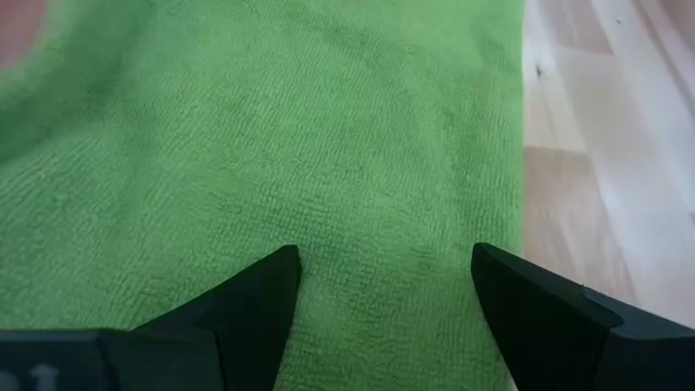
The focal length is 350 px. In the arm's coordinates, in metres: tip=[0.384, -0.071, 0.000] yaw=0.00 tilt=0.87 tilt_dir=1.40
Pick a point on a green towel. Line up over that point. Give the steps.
Green towel: at (230, 128)
Spot straight below the gripper: (382, 261)
Error right in the image ~ -0.053 m
Error up in the image ~ 0.044 m
Image right, in the arm's axes = (cos(yaw), sin(yaw)) = (cos(0.00), sin(0.00)) = (1.000, 0.000)
Image up, in the arm's axes = (-sin(yaw), cos(yaw)) = (0.000, 1.000)
Move = error right * image right + error up * image up = -0.053 * (1.000, 0.000) + 0.044 * (0.000, 1.000) = (-0.053, 0.044) m
Goal = tip + move = (0.384, -0.071) + (-0.053, 0.044) = (0.331, -0.027) m
Length of the move = sqrt((-0.053)**2 + 0.044**2) = 0.069 m
Already lined up (within 0.02 m)? 0.069 >= 0.02, so no
